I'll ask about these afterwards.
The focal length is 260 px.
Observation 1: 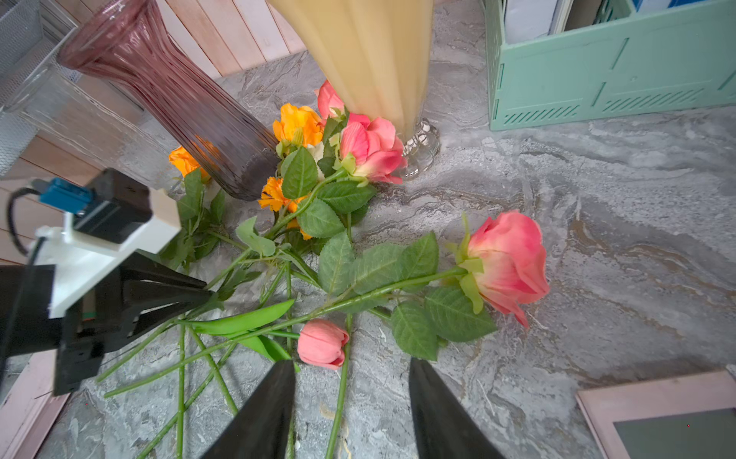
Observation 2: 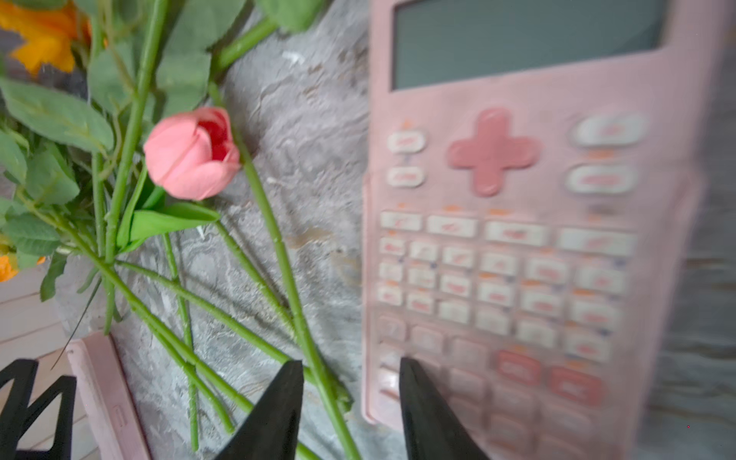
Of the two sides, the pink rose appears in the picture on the left.
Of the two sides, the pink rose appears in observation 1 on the right.
